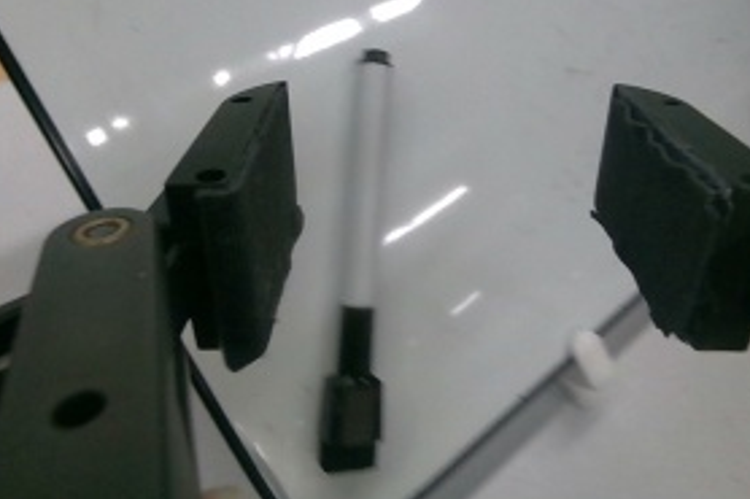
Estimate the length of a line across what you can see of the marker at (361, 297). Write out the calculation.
Physical size ≈ 12.2 cm
Opposite edges: (347, 469), (382, 53)
Apparent size = √((382 - 347)² + (469 - 53)²) = 417 px
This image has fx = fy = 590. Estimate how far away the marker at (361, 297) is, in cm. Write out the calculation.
Depth = focal length × physical size / apparent size = 590 × 12.2 / 417 = 17.3 cm
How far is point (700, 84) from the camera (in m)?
0.255
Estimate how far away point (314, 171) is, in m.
0.172
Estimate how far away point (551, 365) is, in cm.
20.7
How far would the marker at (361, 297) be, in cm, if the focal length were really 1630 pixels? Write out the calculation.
Depth = focal length × physical size / apparent size = 1630 × 12.2 / 417 = 47.7 cm
